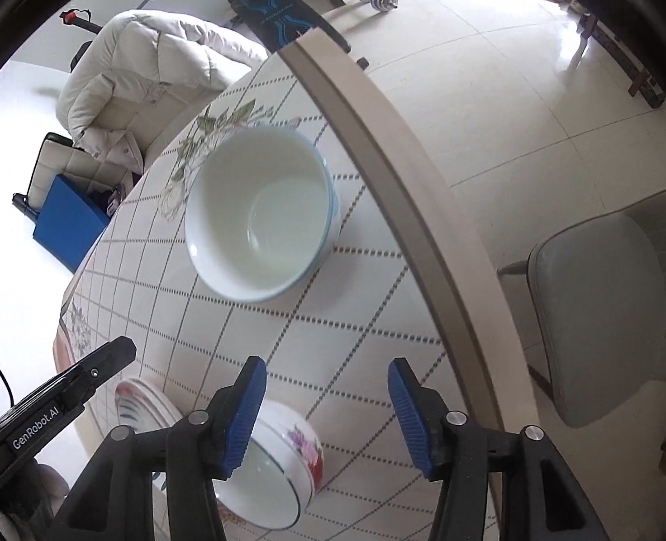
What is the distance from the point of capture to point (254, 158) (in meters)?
0.190

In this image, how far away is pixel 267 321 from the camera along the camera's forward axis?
0.236 meters

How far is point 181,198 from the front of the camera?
0.910ft

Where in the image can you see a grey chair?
(600, 324)

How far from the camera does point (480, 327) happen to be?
17.5cm

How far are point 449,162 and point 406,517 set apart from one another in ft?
3.150

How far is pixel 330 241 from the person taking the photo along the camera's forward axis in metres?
0.167

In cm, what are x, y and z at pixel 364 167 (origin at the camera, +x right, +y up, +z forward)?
(2.5, 8.0, 20.5)

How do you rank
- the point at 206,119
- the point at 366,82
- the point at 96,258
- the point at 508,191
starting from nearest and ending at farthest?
the point at 366,82
the point at 206,119
the point at 96,258
the point at 508,191

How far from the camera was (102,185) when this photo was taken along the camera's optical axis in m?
0.817

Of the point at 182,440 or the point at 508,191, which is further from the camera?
the point at 508,191

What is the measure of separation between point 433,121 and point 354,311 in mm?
936

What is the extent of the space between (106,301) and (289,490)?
42.9 cm

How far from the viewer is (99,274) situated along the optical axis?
0.365 m

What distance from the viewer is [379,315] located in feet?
0.662

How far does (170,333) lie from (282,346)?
161 mm

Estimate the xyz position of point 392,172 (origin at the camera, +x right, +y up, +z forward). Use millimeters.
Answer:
(45, 74, 198)

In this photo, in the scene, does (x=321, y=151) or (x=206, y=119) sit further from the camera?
(x=206, y=119)
